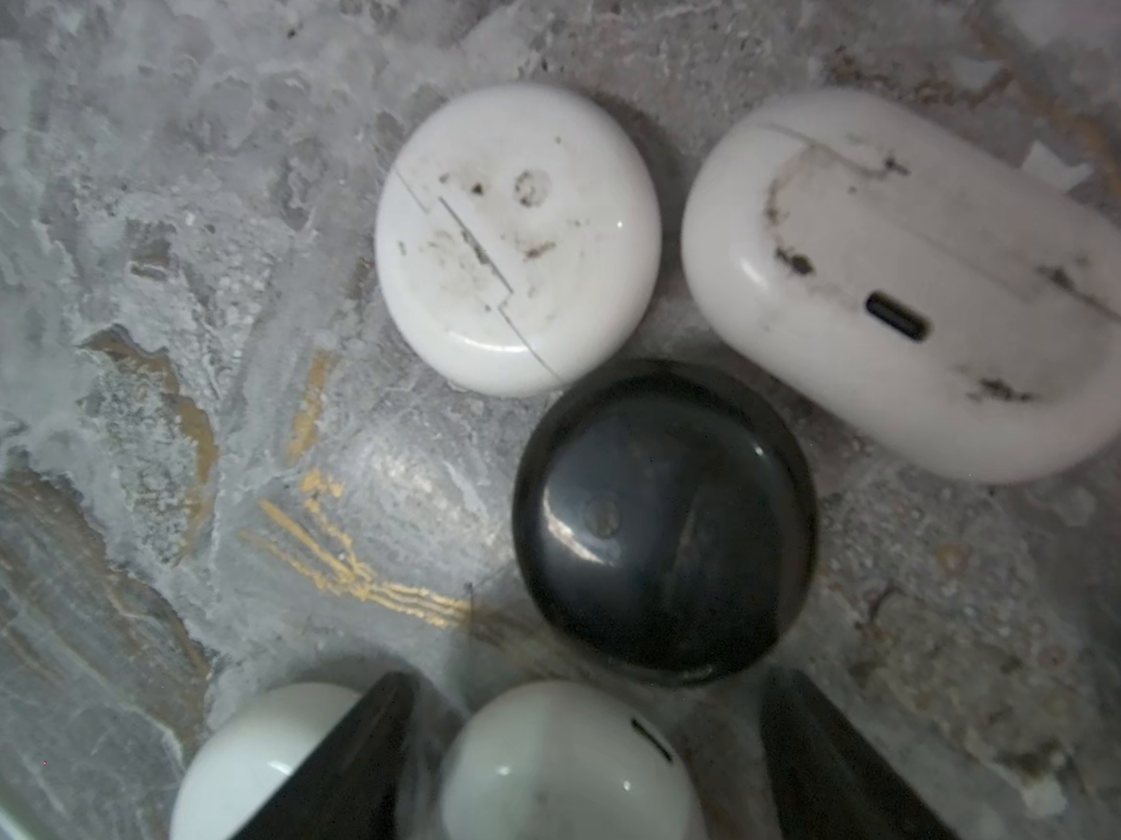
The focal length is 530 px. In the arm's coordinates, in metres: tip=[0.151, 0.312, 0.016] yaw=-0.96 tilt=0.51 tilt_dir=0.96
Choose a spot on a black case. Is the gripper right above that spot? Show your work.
Black case: pixel (665, 517)
Going straight down, the gripper lands at: (607, 678)
Error right in the image ≈ 0.012 m
Error up in the image ≈ 0.033 m
Image right, in the arm's axes = (cos(yaw), sin(yaw)) = (cos(-0.96), sin(-0.96)) = (0.574, -0.819)
Image up, in the arm's axes = (-sin(yaw), cos(yaw)) = (0.819, 0.574)
Move = error right × image right + error up × image up = 0.012 × (0.574, -0.819) + 0.033 × (0.819, 0.574) = (0.034, 0.009) m
New position = tip + move = (0.151, 0.312) + (0.034, 0.009) = (0.185, 0.321) m
Distance to move = √(0.034² + 0.009²) = 0.035 m
Lined up (within 0.02 m)? 0.035 ≥ 0.02, so no
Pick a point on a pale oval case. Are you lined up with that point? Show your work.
Pale oval case: pixel (922, 279)
Going straight down, the gripper lands at: (607, 678)
Error right in the image ≈ 0.047 m
Error up in the image ≈ 0.065 m
Image right, in the arm's axes = (cos(yaw), sin(yaw)) = (cos(-0.96), sin(-0.96)) = (0.574, -0.819)
Image up, in the arm's axes = (-sin(yaw), cos(yaw)) = (0.819, 0.574)
Move = error right × image right + error up × image up = 0.047 × (0.574, -0.819) + 0.065 × (0.819, 0.574) = (0.080, -0.001) m
New position = tip + move = (0.151, 0.312) + (0.080, -0.001) = (0.231, 0.311) m
Distance to move = √(0.080² + (-0.001)²) = 0.080 m
Lined up (within 0.02 m)? 0.080 ≥ 0.02, so no
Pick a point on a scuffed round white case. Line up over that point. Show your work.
Scuffed round white case: pixel (516, 240)
Going straight down, the gripper lands at: (607, 678)
Error right in the image ≈ -0.011 m
Error up in the image ≈ 0.073 m
Image right, in the arm's axes = (cos(yaw), sin(yaw)) = (cos(-0.96), sin(-0.96)) = (0.574, -0.819)
Image up, in the arm's axes = (-sin(yaw), cos(yaw)) = (0.819, 0.574)
Move = error right × image right + error up × image up = -0.011 × (0.574, -0.819) + 0.073 × (0.819, 0.574) = (0.053, 0.051) m
New position = tip + move = (0.151, 0.312) + (0.053, 0.051) = (0.204, 0.363) m
Distance to move = √(0.053² + 0.051²) = 0.074 m
Lined up already (within 0.02 m)? 0.074 ≥ 0.02, so no
